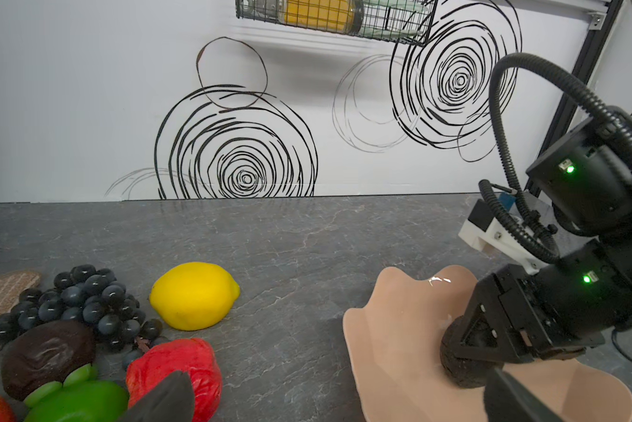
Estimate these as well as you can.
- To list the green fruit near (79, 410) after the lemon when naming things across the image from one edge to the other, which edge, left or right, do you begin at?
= right
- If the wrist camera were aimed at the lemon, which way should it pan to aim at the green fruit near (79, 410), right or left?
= left
